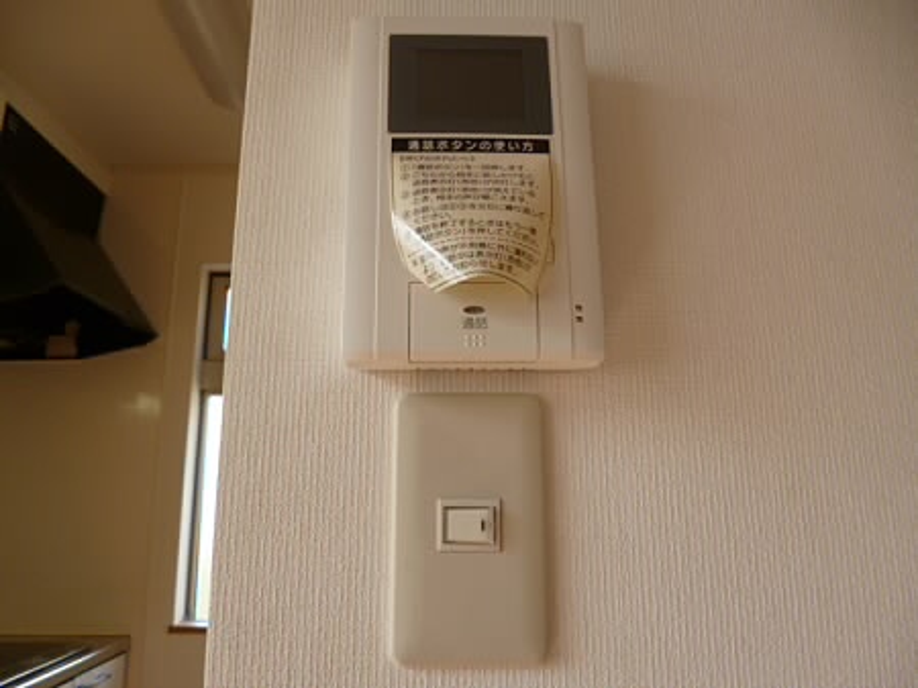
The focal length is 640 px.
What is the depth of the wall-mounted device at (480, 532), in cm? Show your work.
Endpoints: (470, 393), (470, 668)
Actual size ≈ 12.4 cm
Apparent size = 668 − 393 = 275 px
Depth = focal length × actual size ÷ apparent size = 640 × 12.4 ÷ 275 = 28.9 cm
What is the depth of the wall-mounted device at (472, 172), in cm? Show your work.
Endpoints: (472, 19), (472, 368)
Actual size ≈ 17.0 cm
Apparent size = 368 − 19 = 349 px
Depth = focal length × actual size ÷ apparent size = 640 × 17.0 ÷ 349 = 31.2 cm
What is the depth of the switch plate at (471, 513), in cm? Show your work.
Endpoints: (471, 394), (469, 668)
Actual size ≈ 12.4 cm
Apparent size = √((471 − 469)² + (668 − 394)²) = 274 px
Depth = focal length × actual size ÷ apparent size = 640 × 12.4 ÷ 274 = 29.0 cm
